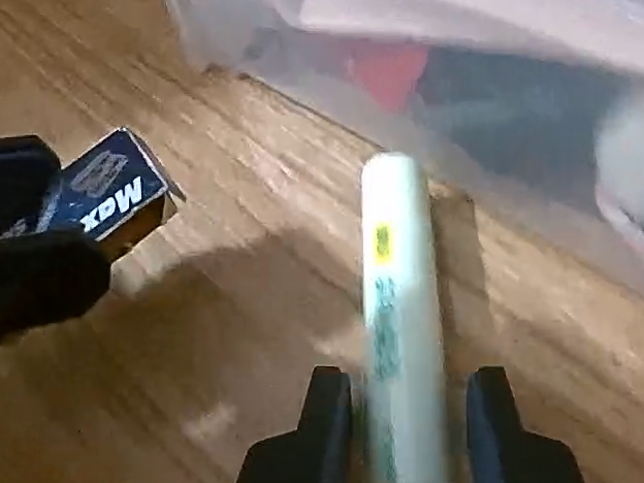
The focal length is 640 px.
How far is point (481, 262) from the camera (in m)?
0.148
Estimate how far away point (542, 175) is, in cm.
12.7
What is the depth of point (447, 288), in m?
0.144
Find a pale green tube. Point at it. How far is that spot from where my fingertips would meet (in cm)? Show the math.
Where the fingertips would meet: pixel (406, 408), depth ≈ 12.9 cm
Pale green tube: pixel (401, 374), depth ≈ 11.7 cm
Ahead = object depth - fingertip depth = 11.7 - 12.9 = -1.2 cm
Right of the fingertips ≈ -0.1 cm
Down from the fingertips ≈ -1.0 cm
Straight-line distance = √(ahead² + right² + down²) = √((-1.2)² + (-0.1)² + (-1.0)²) = 1.6 cm
